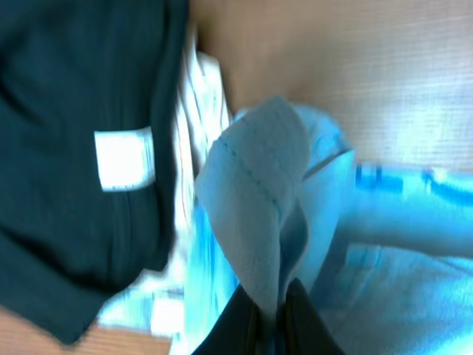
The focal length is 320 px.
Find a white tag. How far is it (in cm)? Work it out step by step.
Position in the image: (124, 147)
Opposite edges: (123, 131), (127, 189)
Span in the image = sqrt((127 - 123)^2 + (189 - 131)^2) = 58 px
True span: about 3.3 cm
Depth = focal length * true span / span in the image = 320 * 3.3 / 58 = 18.2 cm
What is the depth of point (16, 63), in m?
0.178
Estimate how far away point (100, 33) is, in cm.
16.4
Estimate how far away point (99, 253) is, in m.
0.196
